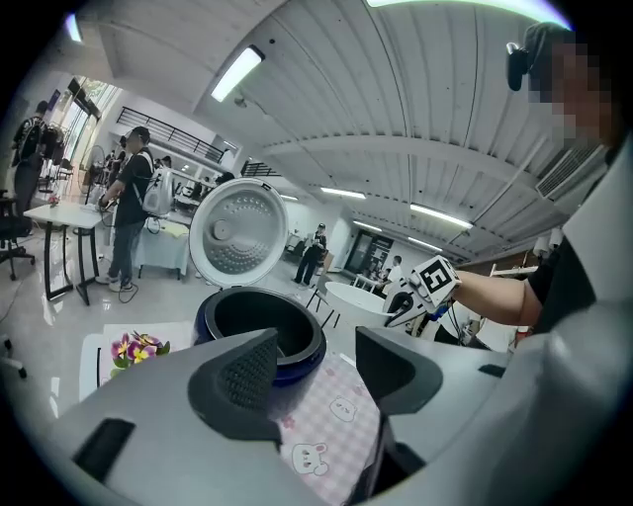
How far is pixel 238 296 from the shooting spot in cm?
33.3

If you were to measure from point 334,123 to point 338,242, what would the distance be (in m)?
3.614

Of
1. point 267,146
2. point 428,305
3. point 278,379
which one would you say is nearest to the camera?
point 278,379

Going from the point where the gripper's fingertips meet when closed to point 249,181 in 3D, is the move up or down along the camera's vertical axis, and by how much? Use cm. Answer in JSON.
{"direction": "up", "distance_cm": 21.3}

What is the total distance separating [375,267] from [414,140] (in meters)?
4.061

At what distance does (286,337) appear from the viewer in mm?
373

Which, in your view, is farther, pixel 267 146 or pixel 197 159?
pixel 267 146

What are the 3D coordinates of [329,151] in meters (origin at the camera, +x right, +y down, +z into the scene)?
(0.291, -2.011, 2.536)

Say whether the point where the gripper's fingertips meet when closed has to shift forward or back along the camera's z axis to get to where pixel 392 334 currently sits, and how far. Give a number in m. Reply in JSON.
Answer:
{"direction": "back", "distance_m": 0.037}

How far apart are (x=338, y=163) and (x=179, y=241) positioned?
3.121 m

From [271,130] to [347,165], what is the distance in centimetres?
171.0

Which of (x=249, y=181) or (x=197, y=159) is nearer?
(x=249, y=181)

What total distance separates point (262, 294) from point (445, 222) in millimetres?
4377

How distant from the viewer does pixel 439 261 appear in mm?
259

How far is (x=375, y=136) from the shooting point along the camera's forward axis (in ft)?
5.543

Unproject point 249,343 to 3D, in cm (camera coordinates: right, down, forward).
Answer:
(-3.2, 4.4, 6.5)

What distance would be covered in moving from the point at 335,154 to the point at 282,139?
1194 mm

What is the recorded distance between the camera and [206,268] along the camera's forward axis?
10.82 inches

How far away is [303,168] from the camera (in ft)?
11.507

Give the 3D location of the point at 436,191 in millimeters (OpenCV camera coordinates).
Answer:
(2239, -1192, 2181)

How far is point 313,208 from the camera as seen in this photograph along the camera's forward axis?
477.9cm

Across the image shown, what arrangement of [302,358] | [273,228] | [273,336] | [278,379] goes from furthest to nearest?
[273,228], [302,358], [278,379], [273,336]

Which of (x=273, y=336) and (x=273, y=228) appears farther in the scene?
(x=273, y=228)

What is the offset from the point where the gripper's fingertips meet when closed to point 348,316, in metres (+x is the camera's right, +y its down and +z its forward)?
(0.067, 0.081, 0.204)

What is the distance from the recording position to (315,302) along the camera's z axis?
9.437 feet

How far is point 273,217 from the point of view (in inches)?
15.76

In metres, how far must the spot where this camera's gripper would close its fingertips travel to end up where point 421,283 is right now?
0.282
